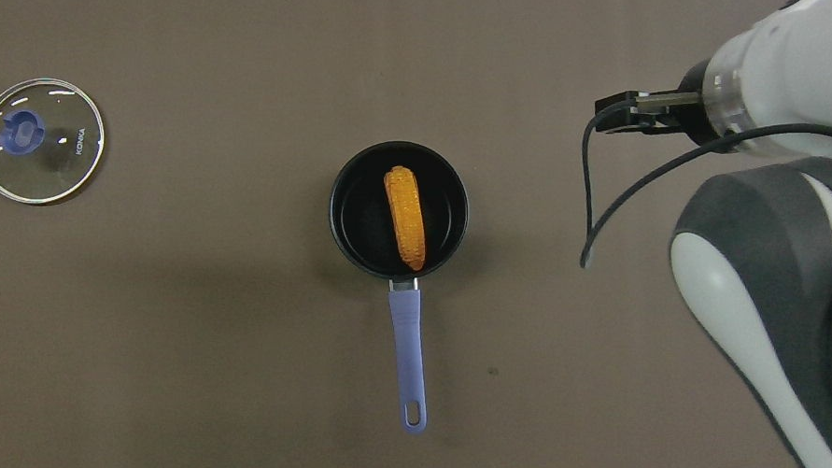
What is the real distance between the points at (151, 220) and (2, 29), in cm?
35.2
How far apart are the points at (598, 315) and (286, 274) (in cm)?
42.4
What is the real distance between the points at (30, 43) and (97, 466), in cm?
58.0
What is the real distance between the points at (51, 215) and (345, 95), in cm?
43.0
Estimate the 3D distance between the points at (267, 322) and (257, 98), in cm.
30.9
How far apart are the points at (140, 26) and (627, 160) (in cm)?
70.9
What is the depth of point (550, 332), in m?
0.858
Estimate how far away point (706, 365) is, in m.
0.854
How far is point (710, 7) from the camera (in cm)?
92.5
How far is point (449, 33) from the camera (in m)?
0.917
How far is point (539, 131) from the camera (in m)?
0.892
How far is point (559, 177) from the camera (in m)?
0.889
